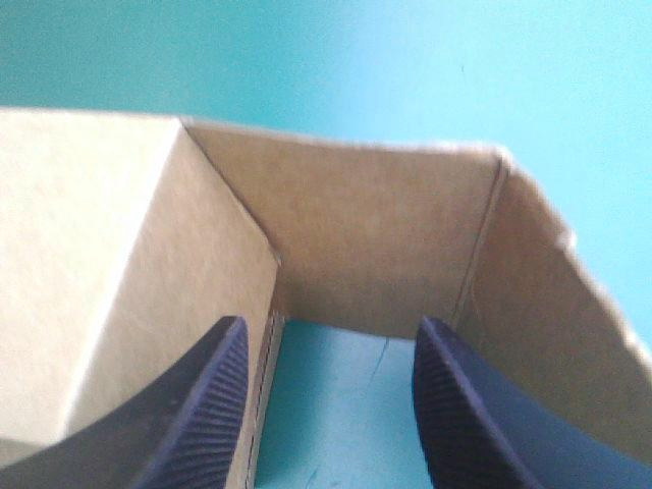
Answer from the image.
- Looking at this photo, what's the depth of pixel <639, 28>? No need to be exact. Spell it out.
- three hundred thirty-five millimetres
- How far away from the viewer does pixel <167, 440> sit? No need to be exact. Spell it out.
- seventy millimetres
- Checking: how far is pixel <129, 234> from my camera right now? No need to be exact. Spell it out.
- one hundred fifty-four millimetres
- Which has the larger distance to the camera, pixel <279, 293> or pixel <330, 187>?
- pixel <279, 293>
